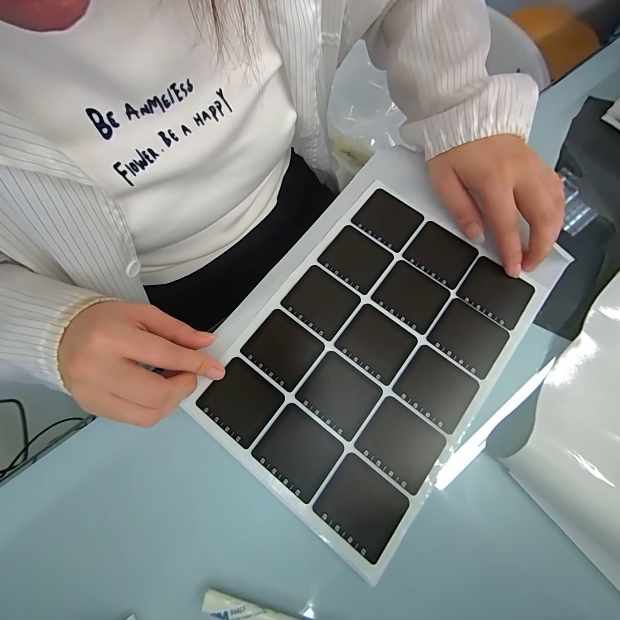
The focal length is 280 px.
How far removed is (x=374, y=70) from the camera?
29.90 inches

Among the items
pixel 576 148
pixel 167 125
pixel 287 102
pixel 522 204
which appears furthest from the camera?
pixel 576 148

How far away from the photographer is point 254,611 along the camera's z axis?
18.6 centimetres

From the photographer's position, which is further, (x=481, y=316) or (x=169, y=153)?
(x=481, y=316)

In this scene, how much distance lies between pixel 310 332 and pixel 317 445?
8.9 cm

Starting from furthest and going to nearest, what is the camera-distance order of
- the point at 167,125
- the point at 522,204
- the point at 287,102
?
1. the point at 287,102
2. the point at 522,204
3. the point at 167,125

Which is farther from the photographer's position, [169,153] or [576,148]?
[576,148]

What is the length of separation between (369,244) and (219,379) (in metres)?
0.180

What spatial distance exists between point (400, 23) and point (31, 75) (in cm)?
31.8

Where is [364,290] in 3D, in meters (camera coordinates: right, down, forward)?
(0.049, -0.017, 0.250)

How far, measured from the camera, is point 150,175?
0.206 m

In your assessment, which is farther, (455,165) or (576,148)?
(576,148)

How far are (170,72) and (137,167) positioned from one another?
0.210ft

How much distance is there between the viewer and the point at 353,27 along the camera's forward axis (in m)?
0.282

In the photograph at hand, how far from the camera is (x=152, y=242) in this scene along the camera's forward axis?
261 mm

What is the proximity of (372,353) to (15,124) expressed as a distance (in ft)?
0.848

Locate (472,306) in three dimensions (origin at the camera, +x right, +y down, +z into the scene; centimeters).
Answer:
(14.3, -0.3, 24.6)

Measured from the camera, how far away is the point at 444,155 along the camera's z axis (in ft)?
0.814

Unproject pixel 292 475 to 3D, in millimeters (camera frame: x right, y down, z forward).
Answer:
(-13, 125, 210)

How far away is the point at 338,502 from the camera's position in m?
0.205

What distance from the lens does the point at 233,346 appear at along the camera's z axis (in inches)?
9.29

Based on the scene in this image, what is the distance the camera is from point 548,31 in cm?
83.2

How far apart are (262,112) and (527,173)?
218mm
